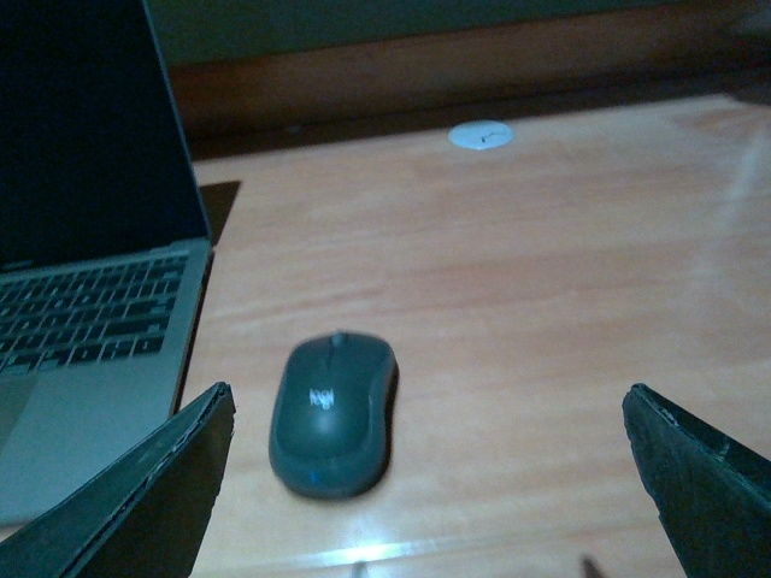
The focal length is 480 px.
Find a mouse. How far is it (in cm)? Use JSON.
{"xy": [331, 416], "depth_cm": 22.0}
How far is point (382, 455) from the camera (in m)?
0.226
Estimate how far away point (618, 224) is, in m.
0.372
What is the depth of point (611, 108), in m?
0.537
